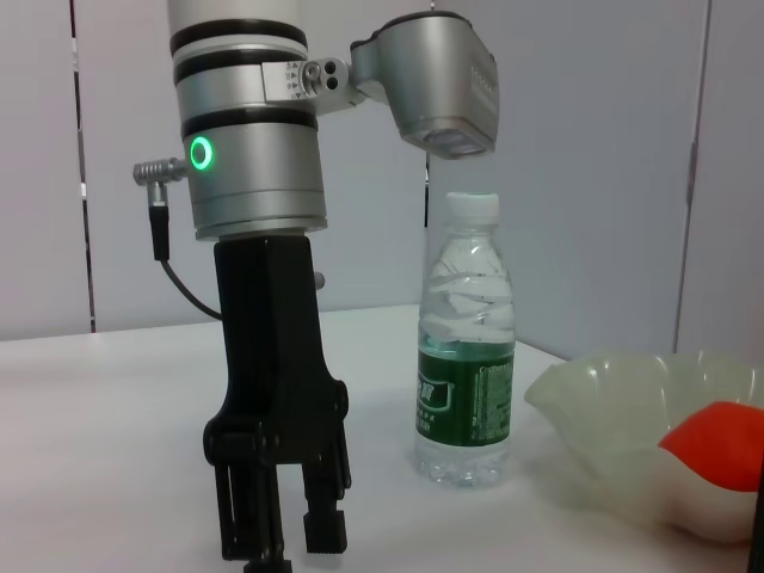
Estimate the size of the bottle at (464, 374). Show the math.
Actual size ≈ 17.7 cm
Edge pixels: (461, 486), (471, 194)
Size in pixels = √((471 - 461)² + (486 - 194)²) = 292 px
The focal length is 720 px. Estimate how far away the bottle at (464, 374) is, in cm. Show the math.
Depth = focal length · actual size / size in pixels = 720 · 17.7 / 292 = 43.6 cm
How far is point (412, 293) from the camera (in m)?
0.944
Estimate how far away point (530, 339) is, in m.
0.763
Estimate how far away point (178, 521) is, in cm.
40.0
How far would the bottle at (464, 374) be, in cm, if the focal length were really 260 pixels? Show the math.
Depth = focal length · actual size / size in pixels = 260 · 17.7 / 292 = 15.8 cm
